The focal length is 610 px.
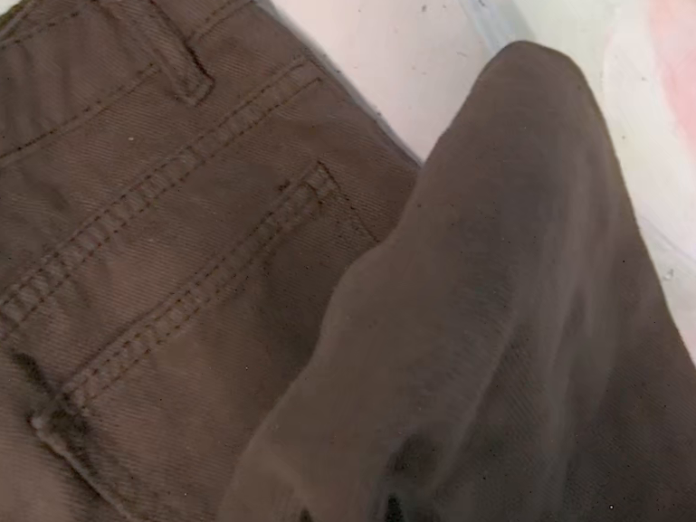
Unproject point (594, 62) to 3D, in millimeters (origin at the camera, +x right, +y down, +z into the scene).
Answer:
(130, -98, 313)

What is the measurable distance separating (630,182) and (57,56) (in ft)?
0.888

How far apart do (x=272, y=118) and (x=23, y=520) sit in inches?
5.86

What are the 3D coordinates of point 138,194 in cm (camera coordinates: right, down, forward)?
(-7.6, -2.3, 21.9)

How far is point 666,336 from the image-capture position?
289 millimetres

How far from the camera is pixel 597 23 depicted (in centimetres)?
31.6

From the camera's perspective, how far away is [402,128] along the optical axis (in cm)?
27.5

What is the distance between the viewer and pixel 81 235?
0.688 ft

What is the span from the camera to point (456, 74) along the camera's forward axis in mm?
286

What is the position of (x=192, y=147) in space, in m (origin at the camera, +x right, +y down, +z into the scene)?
(-0.059, -0.041, 0.228)

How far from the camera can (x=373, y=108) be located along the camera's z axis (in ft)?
0.890

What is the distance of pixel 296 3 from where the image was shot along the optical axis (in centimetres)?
26.3

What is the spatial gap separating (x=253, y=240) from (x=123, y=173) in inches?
2.08

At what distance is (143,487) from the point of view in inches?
8.14

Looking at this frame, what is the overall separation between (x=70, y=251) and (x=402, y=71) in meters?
0.160

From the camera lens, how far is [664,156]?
1.055ft
